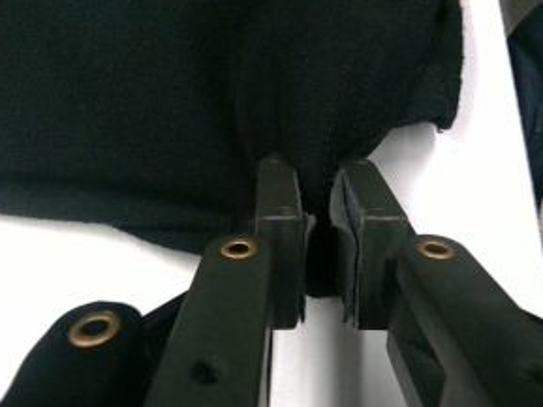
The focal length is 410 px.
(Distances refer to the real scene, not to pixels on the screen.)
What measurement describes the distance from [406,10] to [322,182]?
0.198 ft

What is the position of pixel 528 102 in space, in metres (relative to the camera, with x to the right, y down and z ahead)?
(0.140, -0.055, 0.216)

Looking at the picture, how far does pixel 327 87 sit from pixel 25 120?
10.4cm

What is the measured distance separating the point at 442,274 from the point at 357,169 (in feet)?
0.122

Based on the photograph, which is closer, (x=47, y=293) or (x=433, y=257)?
(x=433, y=257)

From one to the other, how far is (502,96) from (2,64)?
17.1 centimetres

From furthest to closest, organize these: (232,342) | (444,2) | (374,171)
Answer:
1. (444,2)
2. (374,171)
3. (232,342)

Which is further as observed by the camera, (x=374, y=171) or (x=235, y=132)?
(x=235, y=132)

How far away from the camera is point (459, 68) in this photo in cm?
12.5

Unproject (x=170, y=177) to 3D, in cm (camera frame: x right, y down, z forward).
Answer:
(-3.3, -0.9, 13.4)

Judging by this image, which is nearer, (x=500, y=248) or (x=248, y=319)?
(x=248, y=319)

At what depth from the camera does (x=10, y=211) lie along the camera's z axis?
0.146 meters

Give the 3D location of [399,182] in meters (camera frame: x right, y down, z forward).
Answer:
(0.041, -0.007, 0.129)

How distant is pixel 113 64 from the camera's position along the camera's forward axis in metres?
0.134

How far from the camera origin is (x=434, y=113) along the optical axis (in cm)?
12.1

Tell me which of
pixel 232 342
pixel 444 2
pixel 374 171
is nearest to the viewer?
pixel 232 342

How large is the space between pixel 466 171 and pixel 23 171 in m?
0.150

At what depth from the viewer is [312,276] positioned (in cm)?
10.9

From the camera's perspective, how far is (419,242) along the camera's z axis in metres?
0.077

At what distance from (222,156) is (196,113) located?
0.052 ft

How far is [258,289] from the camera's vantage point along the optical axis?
0.068 meters

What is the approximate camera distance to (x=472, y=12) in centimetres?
14.7

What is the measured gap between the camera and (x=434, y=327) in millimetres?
64
